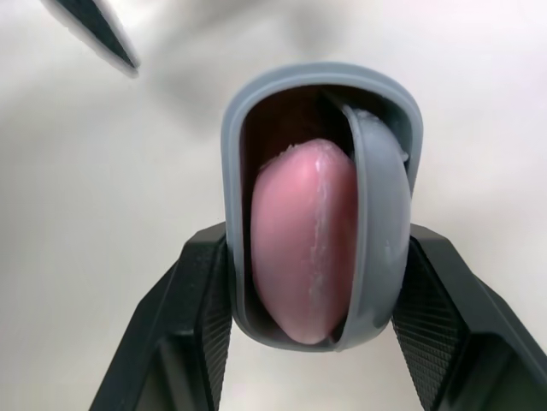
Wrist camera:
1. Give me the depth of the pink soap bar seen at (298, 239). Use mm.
60 mm.
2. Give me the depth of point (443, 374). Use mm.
61 mm.
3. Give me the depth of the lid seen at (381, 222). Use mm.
59 mm.
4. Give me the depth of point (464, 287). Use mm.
61 mm.
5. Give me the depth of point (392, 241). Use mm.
61 mm.
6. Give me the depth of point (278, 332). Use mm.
76 mm.
